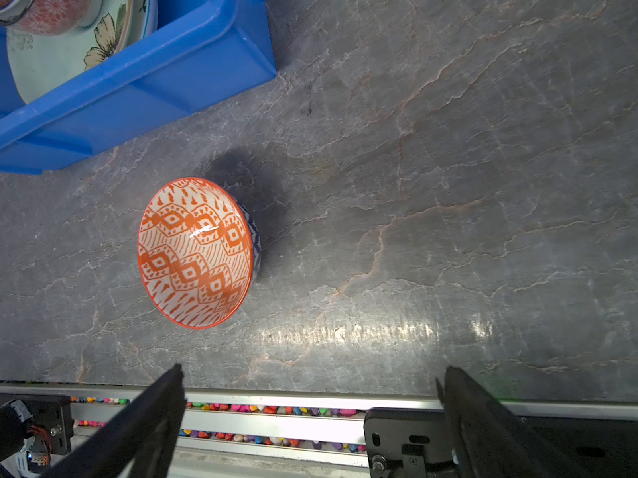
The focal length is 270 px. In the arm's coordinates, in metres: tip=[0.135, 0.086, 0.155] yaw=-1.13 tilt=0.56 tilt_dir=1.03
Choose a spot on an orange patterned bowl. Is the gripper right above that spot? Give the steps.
Orange patterned bowl: pixel (199, 249)
Going straight down, the gripper lands at: (367, 290)
Offset right in the picture ≈ -0.165 m
Offset up in the picture ≈ 0.032 m
Picture right, in the arm's axes = (cos(yaw), sin(yaw)) = (cos(-1.13), sin(-1.13)) = (0.427, -0.904)
Picture up, in the arm's axes = (-sin(yaw), cos(yaw)) = (0.904, 0.427)
Move = offset right · picture right + offset up · picture up = -0.165 · (0.427, -0.904) + 0.032 · (0.904, 0.427) = (-0.042, 0.163) m
Target = tip + move = (0.135, 0.086) + (-0.042, 0.163) = (0.093, 0.249) m
Length of the move = √((-0.042)² + 0.163²) = 0.168 m
Lined up (within 0.02 m)? 0.168 ≥ 0.02, so no
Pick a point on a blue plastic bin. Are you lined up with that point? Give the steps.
Blue plastic bin: pixel (204, 58)
Going straight down, the gripper lands at: (367, 290)
Offset right in the picture ≈ -0.111 m
Offset up in the picture ≈ 0.171 m
Picture right, in the arm's axes = (cos(yaw), sin(yaw)) = (cos(-1.13), sin(-1.13)) = (0.427, -0.904)
Picture up, in the arm's axes = (-sin(yaw), cos(yaw)) = (0.904, 0.427)
Move = offset right · picture right + offset up · picture up = -0.111 · (0.427, -0.904) + 0.171 · (0.904, 0.427) = (0.107, 0.173) m
Target = tip + move = (0.135, 0.086) + (0.107, 0.173) = (0.242, 0.259) m
Length of the move = √(0.107² + 0.173²) = 0.203 m
Lined up (within 0.02 m)? 0.203 ≥ 0.02, so no
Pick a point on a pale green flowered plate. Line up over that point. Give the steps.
Pale green flowered plate: pixel (48, 60)
Going straight down, the gripper lands at: (367, 290)
Offset right in the picture ≈ -0.347 m
Offset up in the picture ≈ 0.228 m
Picture right, in the arm's axes = (cos(yaw), sin(yaw)) = (cos(-1.13), sin(-1.13)) = (0.427, -0.904)
Picture up, in the arm's axes = (-sin(yaw), cos(yaw)) = (0.904, 0.427)
Move = offset right · picture right + offset up · picture up = -0.347 · (0.427, -0.904) + 0.228 · (0.904, 0.427) = (0.058, 0.411) m
Target = tip + move = (0.135, 0.086) + (0.058, 0.411) = (0.193, 0.497) m
Length of the move = √(0.058² + 0.411²) = 0.415 m
Already lined up (within 0.02 m)? 0.415 ≥ 0.02, so no
